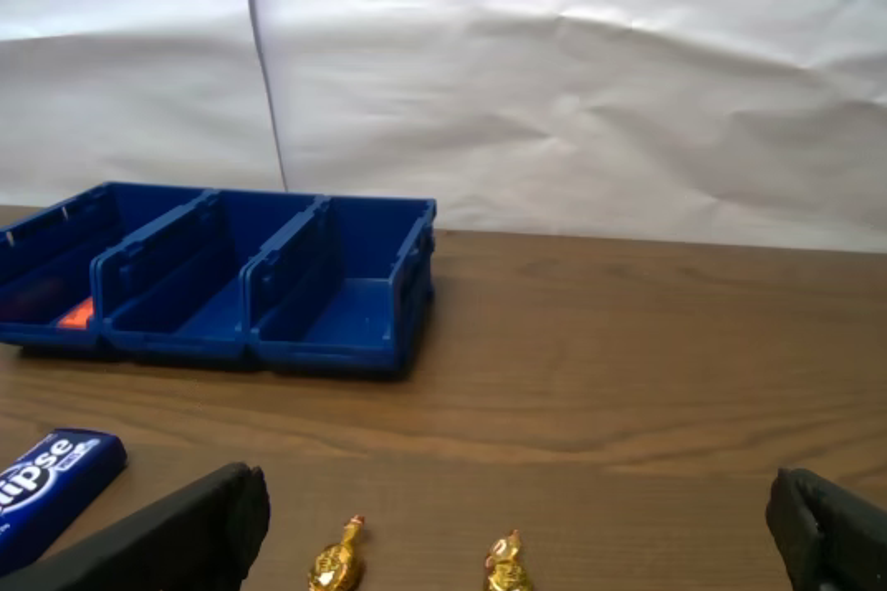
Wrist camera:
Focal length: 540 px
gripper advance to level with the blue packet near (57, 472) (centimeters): 12
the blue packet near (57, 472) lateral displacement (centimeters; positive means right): -24
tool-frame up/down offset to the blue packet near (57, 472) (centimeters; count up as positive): -13
